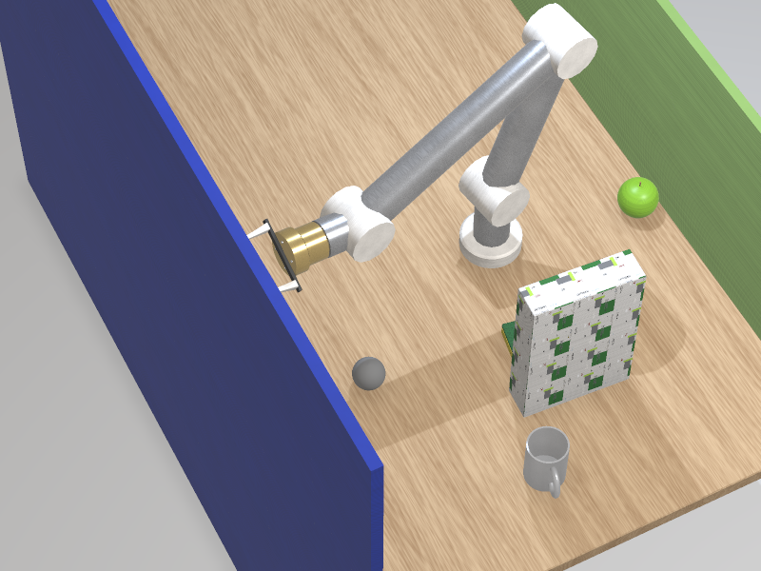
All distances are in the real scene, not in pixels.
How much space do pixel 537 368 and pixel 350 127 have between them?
70.6 centimetres

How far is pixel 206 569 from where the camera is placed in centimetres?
434.9

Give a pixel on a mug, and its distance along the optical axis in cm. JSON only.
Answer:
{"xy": [546, 460], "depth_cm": 373.0}

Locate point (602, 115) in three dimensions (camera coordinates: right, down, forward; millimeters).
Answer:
(450, -344, 4587)

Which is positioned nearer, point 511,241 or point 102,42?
point 102,42

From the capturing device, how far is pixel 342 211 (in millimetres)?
3595

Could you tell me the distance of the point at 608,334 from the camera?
367.9 centimetres

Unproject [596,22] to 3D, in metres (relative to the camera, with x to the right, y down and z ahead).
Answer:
(0.424, -0.515, 4.435)

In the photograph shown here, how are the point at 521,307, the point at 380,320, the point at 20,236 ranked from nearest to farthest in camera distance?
the point at 521,307 → the point at 380,320 → the point at 20,236

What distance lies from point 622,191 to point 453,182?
0.307 m

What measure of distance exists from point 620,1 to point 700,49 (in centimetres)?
27.0

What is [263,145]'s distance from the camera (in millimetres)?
4118

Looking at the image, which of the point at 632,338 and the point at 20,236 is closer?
the point at 632,338

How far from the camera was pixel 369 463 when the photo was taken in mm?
3065

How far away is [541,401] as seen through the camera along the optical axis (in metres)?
3.762

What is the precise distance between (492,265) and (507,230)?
67 millimetres

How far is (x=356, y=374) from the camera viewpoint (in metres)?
3.779

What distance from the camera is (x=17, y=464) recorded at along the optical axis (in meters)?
4.482
